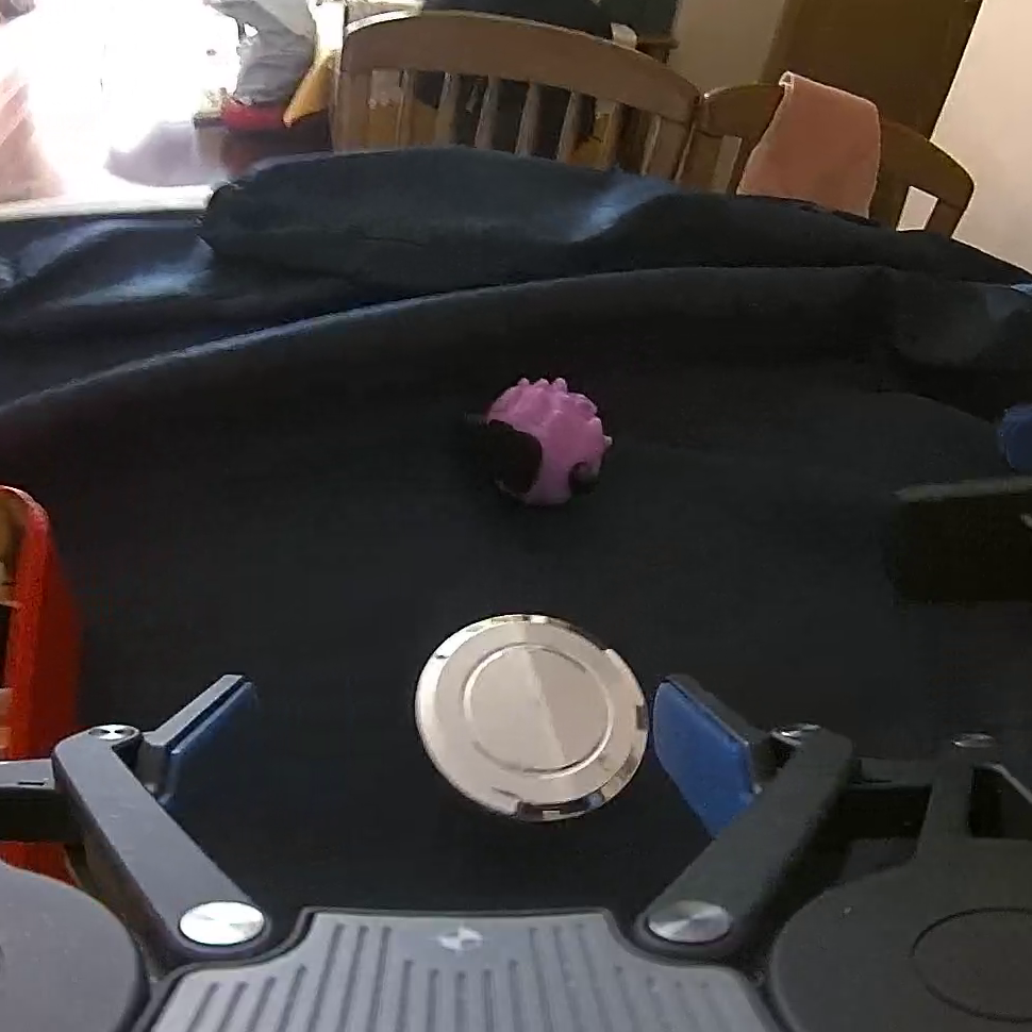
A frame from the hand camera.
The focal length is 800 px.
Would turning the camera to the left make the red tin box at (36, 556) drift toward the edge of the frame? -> no
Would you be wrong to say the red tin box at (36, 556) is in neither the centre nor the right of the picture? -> no
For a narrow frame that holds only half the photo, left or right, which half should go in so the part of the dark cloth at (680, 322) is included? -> right
